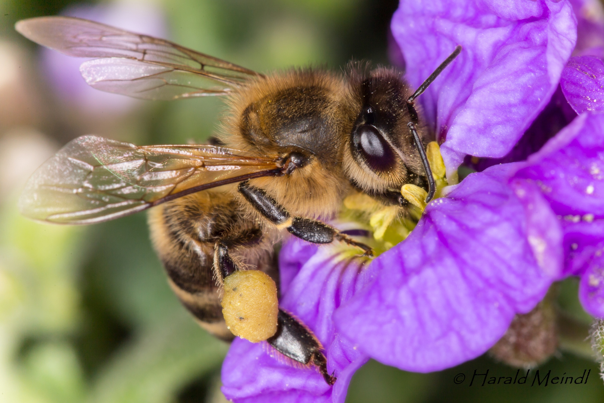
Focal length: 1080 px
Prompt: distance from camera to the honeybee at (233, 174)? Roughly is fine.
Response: 4 centimetres

